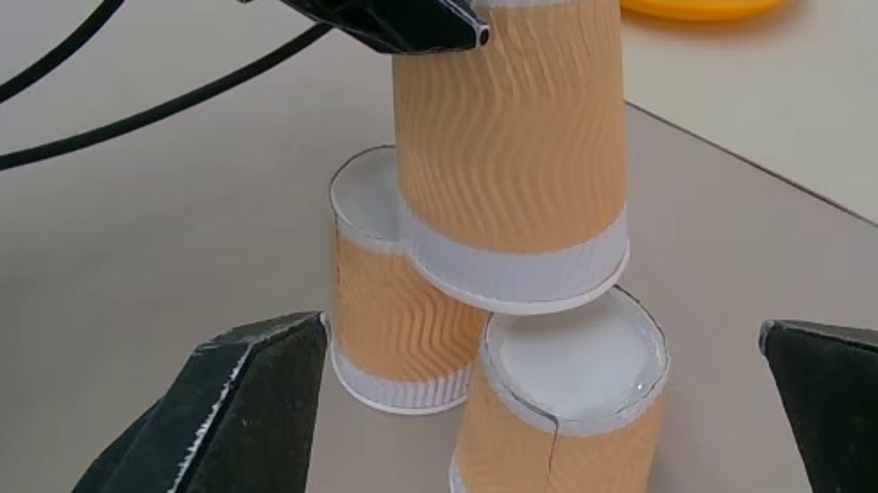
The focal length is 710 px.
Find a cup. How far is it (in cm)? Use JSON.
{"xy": [549, 468], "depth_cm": 20.0}
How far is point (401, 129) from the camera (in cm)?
18.5
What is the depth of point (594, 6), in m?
0.15
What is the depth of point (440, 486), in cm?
26.0
